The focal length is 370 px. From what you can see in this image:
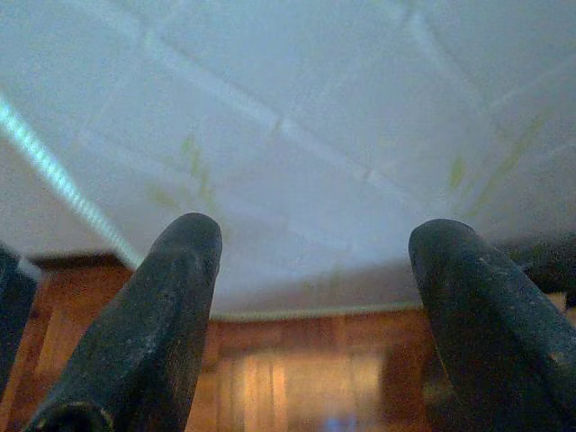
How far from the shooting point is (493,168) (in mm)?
341

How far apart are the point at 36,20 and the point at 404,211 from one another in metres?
0.34

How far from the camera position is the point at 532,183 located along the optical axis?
367 mm

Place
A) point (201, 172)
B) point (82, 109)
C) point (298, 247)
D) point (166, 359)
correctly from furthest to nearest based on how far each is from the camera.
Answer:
point (298, 247)
point (201, 172)
point (82, 109)
point (166, 359)

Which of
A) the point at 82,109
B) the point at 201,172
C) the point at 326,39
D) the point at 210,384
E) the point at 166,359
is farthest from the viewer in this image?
the point at 210,384

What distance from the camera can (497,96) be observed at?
267mm

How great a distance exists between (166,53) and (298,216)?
0.21m

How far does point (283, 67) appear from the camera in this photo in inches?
9.15

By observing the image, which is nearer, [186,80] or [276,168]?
[186,80]

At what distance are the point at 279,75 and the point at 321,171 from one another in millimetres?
106

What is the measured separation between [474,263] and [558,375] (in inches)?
1.01

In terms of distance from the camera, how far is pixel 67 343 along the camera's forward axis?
69.8cm

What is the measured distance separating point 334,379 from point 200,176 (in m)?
0.50

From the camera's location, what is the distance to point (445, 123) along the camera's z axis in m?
0.29

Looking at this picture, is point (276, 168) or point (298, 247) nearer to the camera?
point (276, 168)

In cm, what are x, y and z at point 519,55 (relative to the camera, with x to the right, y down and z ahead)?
(15.3, -10.6, 23.9)

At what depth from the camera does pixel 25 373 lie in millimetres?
673

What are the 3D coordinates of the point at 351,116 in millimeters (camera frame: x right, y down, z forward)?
(46, -74, 271)

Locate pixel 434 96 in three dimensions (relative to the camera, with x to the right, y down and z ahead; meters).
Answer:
(0.105, -0.086, 0.262)

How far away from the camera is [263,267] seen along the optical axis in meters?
0.48

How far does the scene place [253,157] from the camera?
30.2 cm

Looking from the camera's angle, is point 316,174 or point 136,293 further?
point 316,174

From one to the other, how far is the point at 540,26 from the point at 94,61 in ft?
0.90
